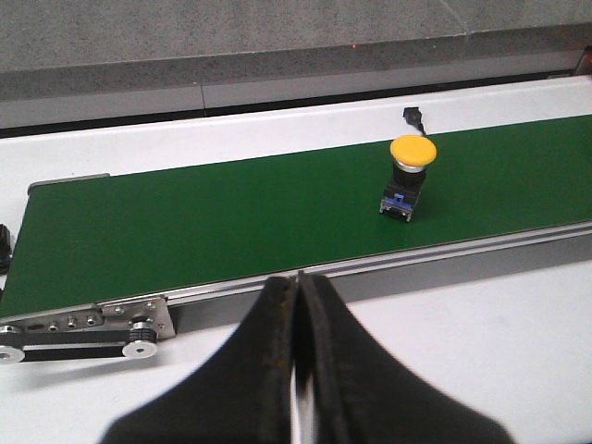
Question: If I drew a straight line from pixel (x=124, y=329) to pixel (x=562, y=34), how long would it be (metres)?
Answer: 0.687 m or so.

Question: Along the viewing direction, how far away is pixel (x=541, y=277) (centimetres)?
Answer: Roughly 46.7 cm.

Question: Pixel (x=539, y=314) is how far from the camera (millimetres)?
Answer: Somewhere near 438 mm.

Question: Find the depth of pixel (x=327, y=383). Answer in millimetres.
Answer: Estimated at 71 mm.

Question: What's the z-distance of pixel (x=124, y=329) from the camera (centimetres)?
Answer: I'd estimate 37.1 cm.

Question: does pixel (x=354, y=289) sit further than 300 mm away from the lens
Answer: Yes

